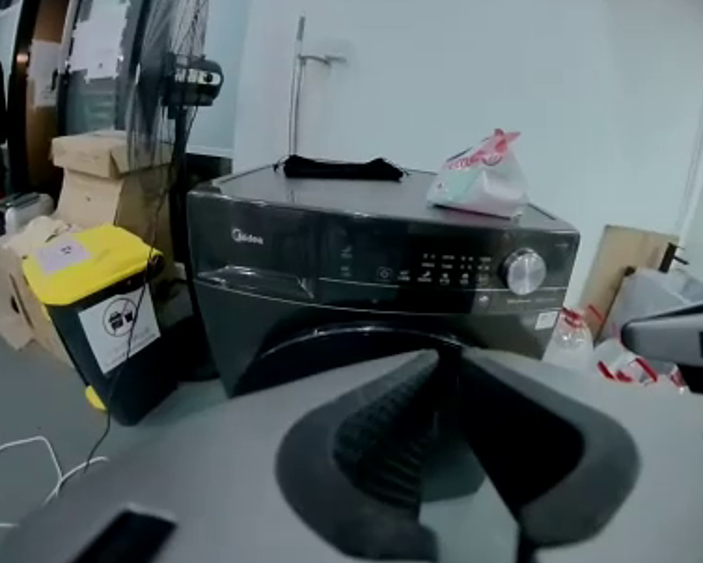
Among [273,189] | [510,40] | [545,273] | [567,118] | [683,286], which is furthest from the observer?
[683,286]

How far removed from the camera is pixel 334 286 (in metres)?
0.40

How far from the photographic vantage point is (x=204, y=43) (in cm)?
93.1

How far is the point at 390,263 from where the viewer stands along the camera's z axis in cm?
36.9

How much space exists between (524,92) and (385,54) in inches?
22.10

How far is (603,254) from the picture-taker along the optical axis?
1.03 metres

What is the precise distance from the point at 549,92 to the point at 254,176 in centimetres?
109.3

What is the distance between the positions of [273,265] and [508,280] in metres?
0.32

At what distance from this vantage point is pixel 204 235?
407 mm

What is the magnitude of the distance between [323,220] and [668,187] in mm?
1760

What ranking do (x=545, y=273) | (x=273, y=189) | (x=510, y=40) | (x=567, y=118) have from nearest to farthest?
(x=545, y=273), (x=273, y=189), (x=510, y=40), (x=567, y=118)

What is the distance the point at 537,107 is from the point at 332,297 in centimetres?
106.1

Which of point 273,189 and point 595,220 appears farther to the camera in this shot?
point 595,220

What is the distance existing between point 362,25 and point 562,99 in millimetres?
845

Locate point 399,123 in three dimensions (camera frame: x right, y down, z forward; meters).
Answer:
(0.151, -0.567, 0.907)

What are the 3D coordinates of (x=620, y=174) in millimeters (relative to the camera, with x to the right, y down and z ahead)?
(1212, -453, 834)

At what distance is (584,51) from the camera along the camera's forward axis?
616mm

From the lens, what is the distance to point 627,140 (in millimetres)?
751

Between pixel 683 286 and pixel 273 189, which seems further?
pixel 683 286

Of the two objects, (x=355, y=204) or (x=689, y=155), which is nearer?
(x=355, y=204)

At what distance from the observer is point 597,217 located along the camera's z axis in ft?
3.12

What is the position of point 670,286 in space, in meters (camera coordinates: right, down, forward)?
(1.498, 0.123, 0.817)

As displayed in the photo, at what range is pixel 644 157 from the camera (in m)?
0.77
